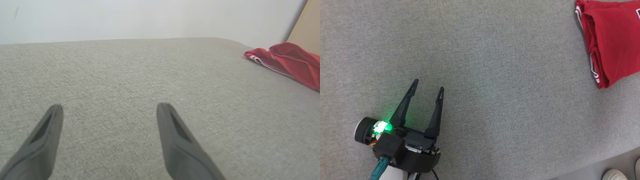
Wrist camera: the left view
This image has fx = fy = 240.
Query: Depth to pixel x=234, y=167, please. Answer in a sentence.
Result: Pixel x=234, y=167 is at a depth of 0.146m.
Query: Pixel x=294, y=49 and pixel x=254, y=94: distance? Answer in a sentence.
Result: Going straight from pixel x=294, y=49 to pixel x=254, y=94 covers 0.142m.
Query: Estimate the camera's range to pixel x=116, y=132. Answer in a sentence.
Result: The photo places pixel x=116, y=132 at a depth of 0.133m.
